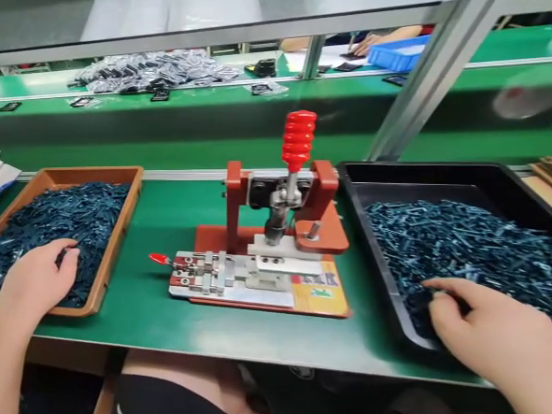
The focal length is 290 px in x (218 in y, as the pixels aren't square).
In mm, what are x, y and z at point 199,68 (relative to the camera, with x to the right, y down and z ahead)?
(-274, -725, 1058)

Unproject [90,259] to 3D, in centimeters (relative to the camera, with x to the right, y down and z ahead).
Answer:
(-28.5, 11.7, 41.6)

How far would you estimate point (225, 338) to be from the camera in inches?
16.65

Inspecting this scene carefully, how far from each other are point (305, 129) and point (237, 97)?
875 millimetres

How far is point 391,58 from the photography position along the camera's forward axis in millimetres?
1107

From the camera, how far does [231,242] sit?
1.472 ft

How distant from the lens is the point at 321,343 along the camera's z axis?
440 millimetres

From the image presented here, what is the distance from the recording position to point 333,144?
182.5cm

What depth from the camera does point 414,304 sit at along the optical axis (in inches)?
18.90

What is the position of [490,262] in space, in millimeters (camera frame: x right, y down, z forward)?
(254, 88, 517)

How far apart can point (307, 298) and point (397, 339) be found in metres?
0.103

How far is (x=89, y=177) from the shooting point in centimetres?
56.1

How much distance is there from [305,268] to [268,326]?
12.9cm

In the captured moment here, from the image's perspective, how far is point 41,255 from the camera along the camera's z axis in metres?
0.316

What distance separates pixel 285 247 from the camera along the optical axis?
391mm
